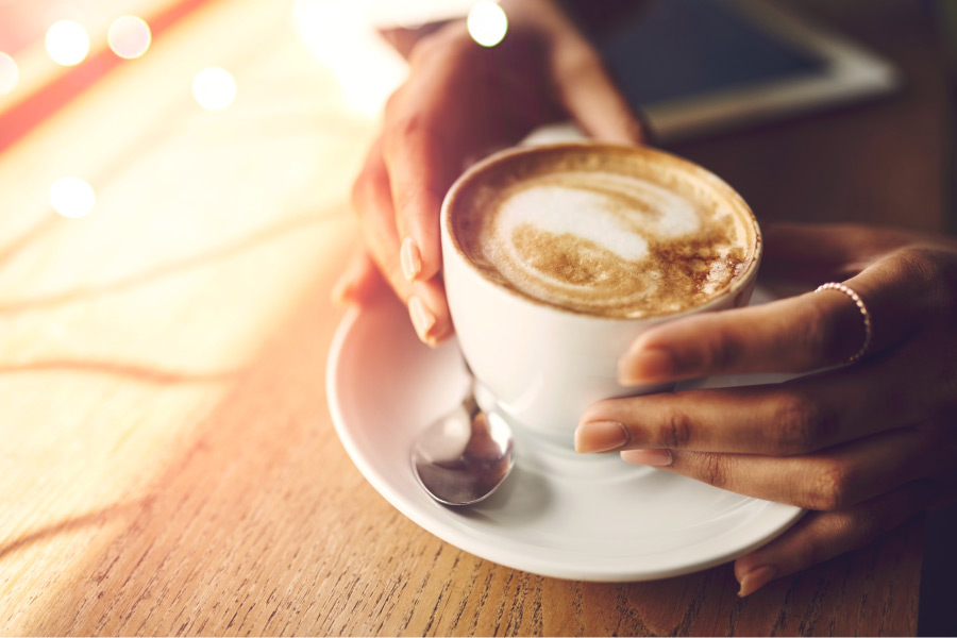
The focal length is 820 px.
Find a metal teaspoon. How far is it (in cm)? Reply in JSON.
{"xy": [464, 454], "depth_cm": 25.4}
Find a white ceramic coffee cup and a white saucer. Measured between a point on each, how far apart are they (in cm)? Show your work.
White ceramic coffee cup: at (553, 337), depth ≈ 23.2 cm
White saucer: at (540, 483), depth ≈ 25.3 cm
Gap in the image plane ≈ 4.6 cm
Depth gap = 25.3 − 23.2 = 2.1 cm
Distance = √(gap in the image plane² + depth gap²) = √(4.6² + 2.1²) = 5.1 cm
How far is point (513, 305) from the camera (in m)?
0.233
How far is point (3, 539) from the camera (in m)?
0.234
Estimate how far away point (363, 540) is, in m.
0.240
